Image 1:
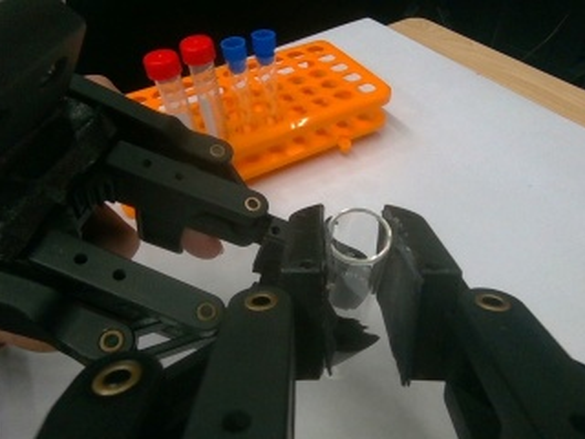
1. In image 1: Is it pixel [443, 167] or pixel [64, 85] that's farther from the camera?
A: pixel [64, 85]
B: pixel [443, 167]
B
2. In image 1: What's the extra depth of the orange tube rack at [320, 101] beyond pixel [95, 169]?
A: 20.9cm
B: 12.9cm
A
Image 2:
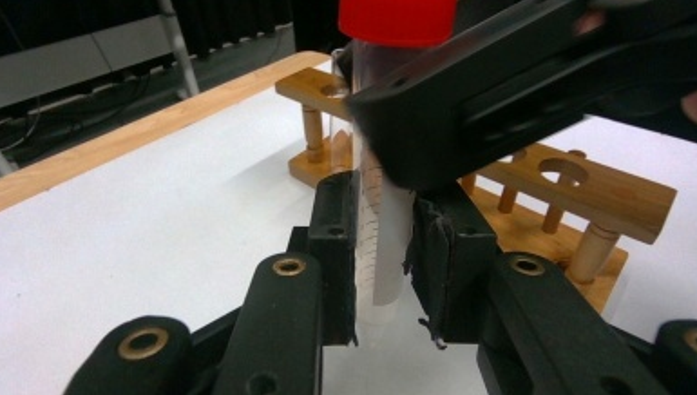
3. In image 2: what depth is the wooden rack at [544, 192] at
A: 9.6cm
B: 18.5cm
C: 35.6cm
B
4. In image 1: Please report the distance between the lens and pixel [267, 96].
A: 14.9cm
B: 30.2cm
B
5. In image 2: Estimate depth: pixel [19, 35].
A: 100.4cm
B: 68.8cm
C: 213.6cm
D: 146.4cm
D
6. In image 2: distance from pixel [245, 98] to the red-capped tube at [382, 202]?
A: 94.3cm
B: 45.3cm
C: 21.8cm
B
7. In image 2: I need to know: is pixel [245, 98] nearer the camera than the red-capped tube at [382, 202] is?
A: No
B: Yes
A
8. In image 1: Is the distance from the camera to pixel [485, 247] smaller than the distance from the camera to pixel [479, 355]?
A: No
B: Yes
A
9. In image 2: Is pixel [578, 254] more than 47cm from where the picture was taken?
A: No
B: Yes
A
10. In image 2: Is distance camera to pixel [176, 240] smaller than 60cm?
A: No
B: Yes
B
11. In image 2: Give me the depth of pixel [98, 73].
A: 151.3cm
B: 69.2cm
A
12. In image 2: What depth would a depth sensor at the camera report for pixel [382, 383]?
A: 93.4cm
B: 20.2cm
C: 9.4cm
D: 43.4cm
B
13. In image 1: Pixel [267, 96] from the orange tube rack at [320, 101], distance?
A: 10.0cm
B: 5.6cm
B
